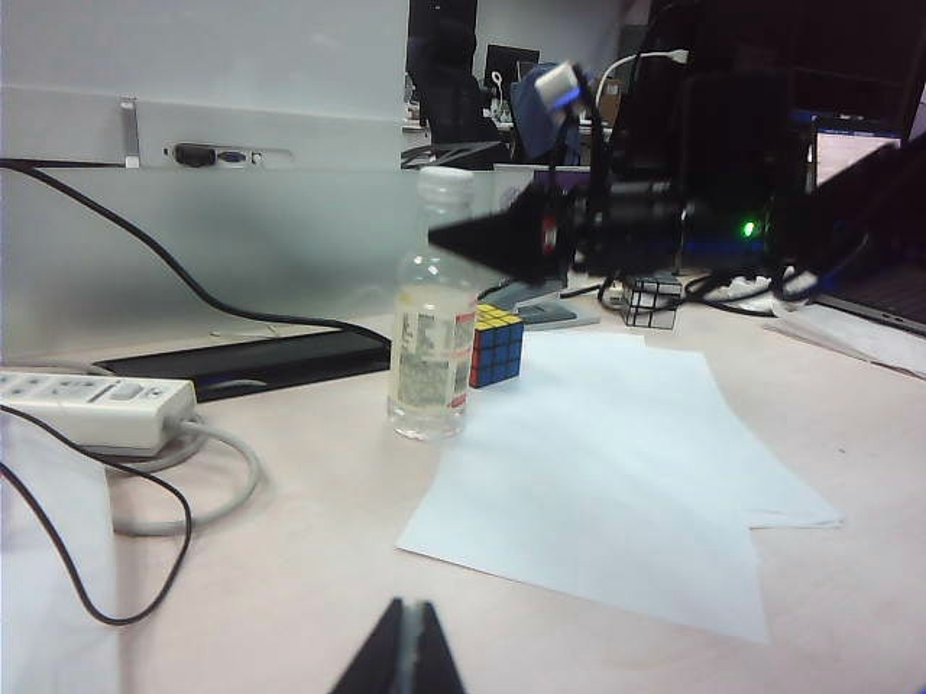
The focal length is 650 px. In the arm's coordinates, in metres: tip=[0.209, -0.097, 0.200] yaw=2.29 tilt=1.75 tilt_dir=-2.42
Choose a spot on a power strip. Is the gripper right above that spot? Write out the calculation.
Power strip: at (117, 415)
Spot straight below the gripper: below the picture
Error right in the picture ~ -0.220 m
Error up in the picture ~ 0.308 m
Picture right, in the arm's axes = (cos(yaw), sin(yaw)) = (cos(2.29), sin(2.29)) = (-0.659, 0.752)
Picture up, in the arm's axes = (-sin(yaw), cos(yaw)) = (-0.752, -0.659)
Move = error right * picture right + error up * picture up = -0.220 * (-0.659, 0.752) + 0.308 * (-0.752, -0.659) = (-0.087, -0.368) m
New position = tip + move = (0.209, -0.097) + (-0.087, -0.368) = (0.122, -0.465) m
Distance to move = sqrt((-0.087)**2 + (-0.368)**2) = 0.378 m
Lined up (within 0.02 m)? 0.378 >= 0.02, so no
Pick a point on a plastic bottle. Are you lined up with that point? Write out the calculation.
Plastic bottle: at (436, 300)
Spot straight below the gripper: below the picture
Error right in the picture ~ -0.020 m
Error up in the picture ~ 0.378 m
Picture right, in the arm's axes = (cos(yaw), sin(yaw)) = (cos(2.29), sin(2.29)) = (-0.659, 0.752)
Picture up, in the arm's axes = (-sin(yaw), cos(yaw)) = (-0.752, -0.659)
Move = error right * picture right + error up * picture up = -0.020 * (-0.659, 0.752) + 0.378 * (-0.752, -0.659) = (-0.271, -0.264) m
New position = tip + move = (0.209, -0.097) + (-0.271, -0.264) = (-0.062, -0.361) m
Distance to move = sqrt((-0.271)**2 + (-0.264)**2) = 0.378 m
Lined up (within 0.02 m)? 0.378 >= 0.02, so no
